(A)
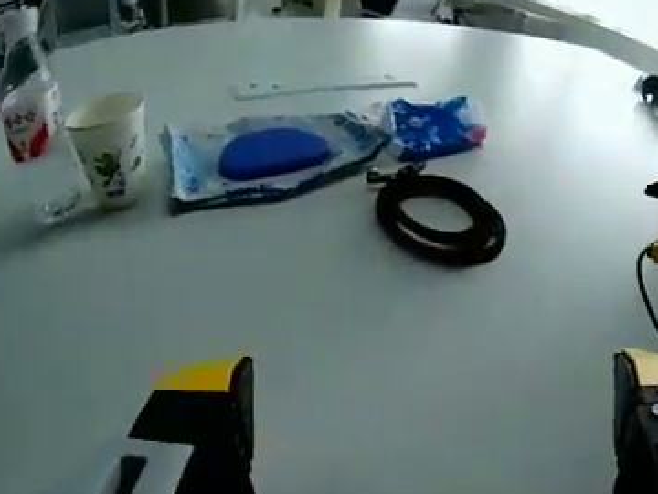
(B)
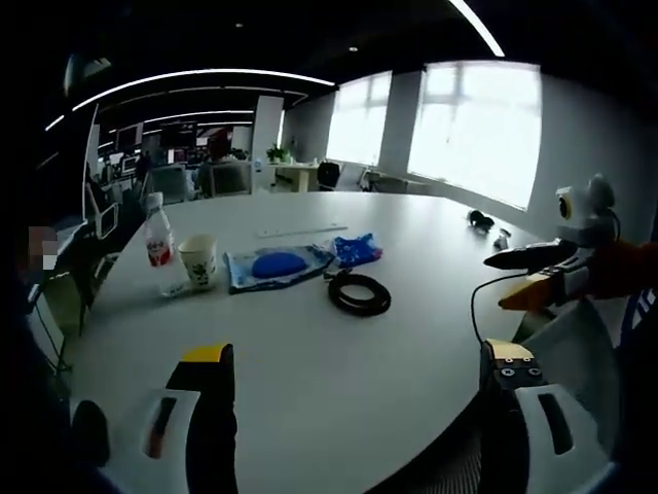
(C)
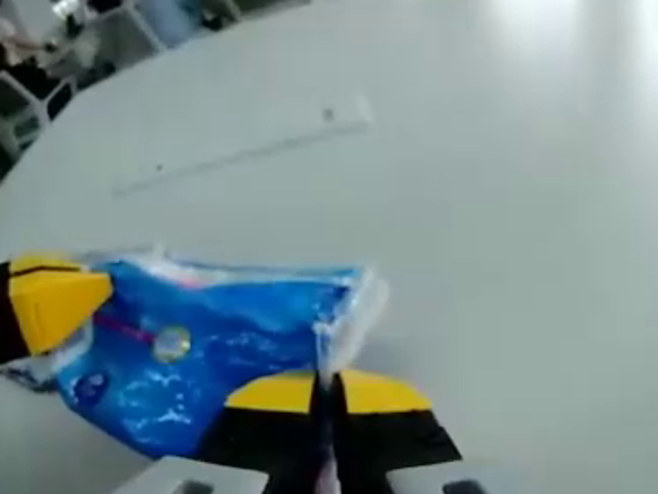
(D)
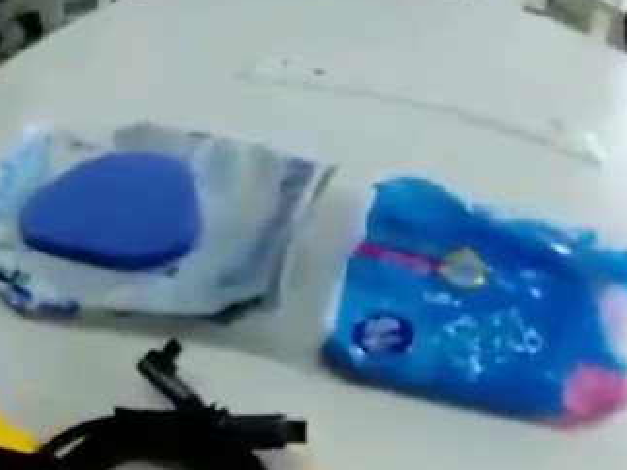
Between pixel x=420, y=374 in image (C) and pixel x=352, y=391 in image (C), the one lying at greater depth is pixel x=420, y=374 in image (C).
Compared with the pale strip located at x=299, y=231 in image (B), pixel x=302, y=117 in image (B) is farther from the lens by 4519 millimeters.
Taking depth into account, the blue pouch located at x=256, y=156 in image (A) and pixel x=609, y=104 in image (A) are 794 millimeters apart.
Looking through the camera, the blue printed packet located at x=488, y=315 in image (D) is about 144 millimeters away.
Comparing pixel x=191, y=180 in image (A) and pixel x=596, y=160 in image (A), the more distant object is pixel x=596, y=160 in image (A).
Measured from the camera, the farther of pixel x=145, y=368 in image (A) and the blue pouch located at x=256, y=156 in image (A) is the blue pouch located at x=256, y=156 in image (A).
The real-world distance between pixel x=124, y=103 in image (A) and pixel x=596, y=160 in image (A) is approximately 576 millimeters.
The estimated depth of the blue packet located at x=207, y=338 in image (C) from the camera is 138 millimeters.
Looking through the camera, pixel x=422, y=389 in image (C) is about 182 millimeters away.
